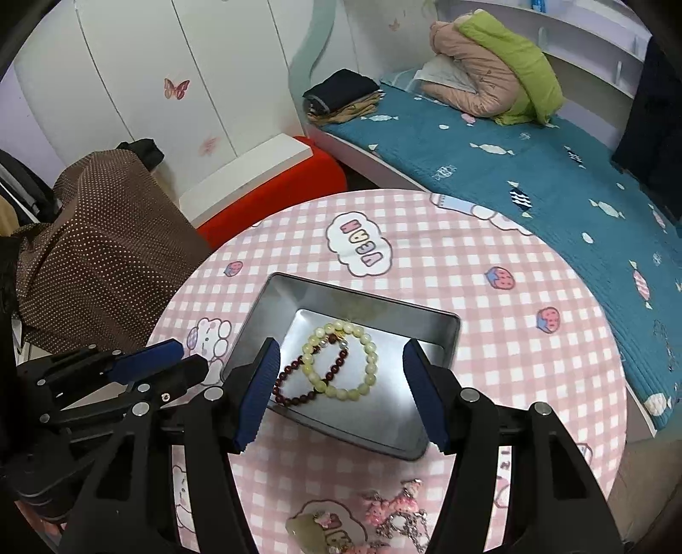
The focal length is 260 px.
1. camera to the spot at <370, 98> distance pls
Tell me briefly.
Depth: 40.0 in.
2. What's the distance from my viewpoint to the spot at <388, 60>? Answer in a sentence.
That's 44.6 in.
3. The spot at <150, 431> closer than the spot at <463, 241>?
yes
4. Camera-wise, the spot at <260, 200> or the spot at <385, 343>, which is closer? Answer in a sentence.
The spot at <385, 343> is the nearer one.
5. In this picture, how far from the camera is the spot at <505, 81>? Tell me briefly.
Somewhere near 27.4 in.
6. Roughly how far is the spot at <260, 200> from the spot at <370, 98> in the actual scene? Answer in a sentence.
It's about 27.5 in.
